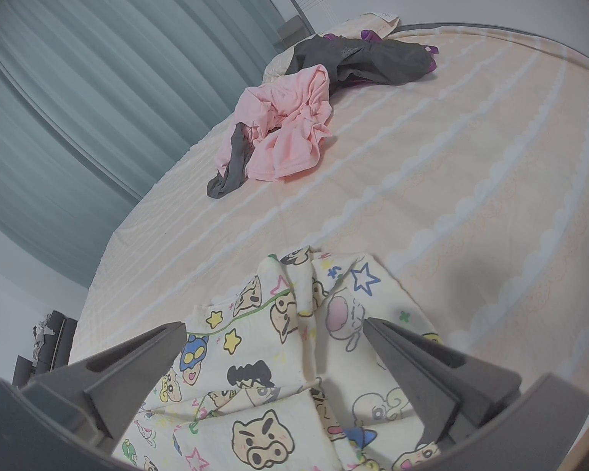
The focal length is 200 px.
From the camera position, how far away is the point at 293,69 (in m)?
0.408

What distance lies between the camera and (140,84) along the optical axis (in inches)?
33.19

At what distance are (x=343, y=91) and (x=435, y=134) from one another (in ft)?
0.911

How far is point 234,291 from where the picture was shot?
9.11 inches

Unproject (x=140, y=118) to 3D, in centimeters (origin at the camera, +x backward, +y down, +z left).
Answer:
(-98.0, -81.0, 104.8)

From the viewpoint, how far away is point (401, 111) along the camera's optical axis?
25.6cm

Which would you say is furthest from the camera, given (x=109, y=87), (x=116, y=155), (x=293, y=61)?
(x=116, y=155)

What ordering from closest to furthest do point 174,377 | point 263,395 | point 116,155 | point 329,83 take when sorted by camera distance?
point 263,395
point 174,377
point 329,83
point 116,155

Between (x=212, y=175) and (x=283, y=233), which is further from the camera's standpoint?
(x=212, y=175)

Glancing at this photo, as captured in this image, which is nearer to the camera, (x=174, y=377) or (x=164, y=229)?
(x=174, y=377)

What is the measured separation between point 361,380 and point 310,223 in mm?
164

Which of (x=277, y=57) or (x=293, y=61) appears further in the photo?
(x=277, y=57)

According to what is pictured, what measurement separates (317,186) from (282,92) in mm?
261

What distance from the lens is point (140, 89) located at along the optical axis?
2.835ft

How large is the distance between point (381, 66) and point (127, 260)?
0.902m

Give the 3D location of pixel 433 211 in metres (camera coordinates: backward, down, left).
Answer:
(-0.163, -0.020, -0.129)

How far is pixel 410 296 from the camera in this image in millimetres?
141

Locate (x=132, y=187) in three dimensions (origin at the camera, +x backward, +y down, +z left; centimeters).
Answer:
(-123.4, -38.0, 128.1)

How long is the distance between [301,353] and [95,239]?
221.8cm

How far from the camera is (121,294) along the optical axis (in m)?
0.424

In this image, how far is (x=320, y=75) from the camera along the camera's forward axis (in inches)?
12.35

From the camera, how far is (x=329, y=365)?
0.140 metres

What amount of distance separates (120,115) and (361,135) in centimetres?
157.8
